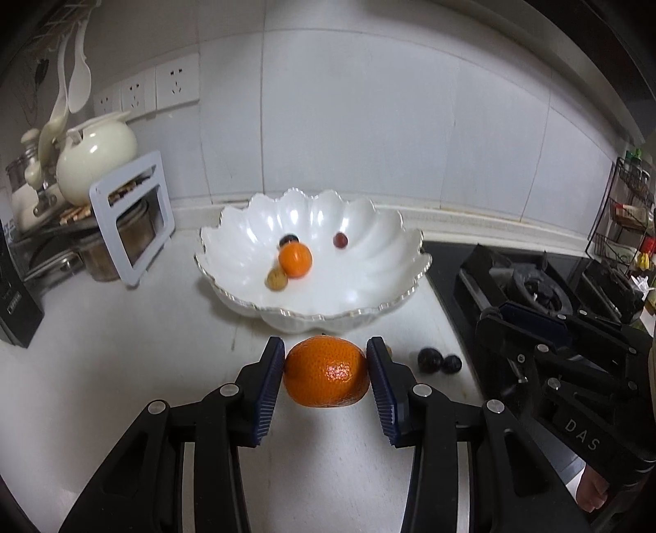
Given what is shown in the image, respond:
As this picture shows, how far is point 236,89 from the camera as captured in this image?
0.303 m

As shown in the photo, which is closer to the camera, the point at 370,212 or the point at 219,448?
the point at 219,448

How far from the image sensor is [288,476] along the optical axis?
0.152 metres

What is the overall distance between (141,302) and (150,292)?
2.2 centimetres

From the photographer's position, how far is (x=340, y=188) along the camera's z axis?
0.432 metres

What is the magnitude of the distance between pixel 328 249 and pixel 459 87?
15.00 inches

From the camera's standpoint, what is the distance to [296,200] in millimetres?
405

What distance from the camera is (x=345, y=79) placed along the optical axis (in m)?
0.305

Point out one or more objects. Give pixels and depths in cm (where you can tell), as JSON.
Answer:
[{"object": "white bowl", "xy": [405, 282]}, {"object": "counter", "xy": [122, 349], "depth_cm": 22.2}]

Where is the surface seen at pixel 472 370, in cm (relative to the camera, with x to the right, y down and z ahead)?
(16.4, 10.2, 23.1)

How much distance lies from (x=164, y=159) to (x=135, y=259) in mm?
197

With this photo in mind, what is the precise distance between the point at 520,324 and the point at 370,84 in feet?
1.279

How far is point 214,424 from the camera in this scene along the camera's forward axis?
6.0 centimetres

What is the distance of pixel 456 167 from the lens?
402mm

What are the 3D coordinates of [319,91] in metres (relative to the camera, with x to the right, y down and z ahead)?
(-0.009, -0.295, 0.317)

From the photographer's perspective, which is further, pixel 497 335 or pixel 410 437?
pixel 497 335

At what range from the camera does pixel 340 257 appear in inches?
14.68
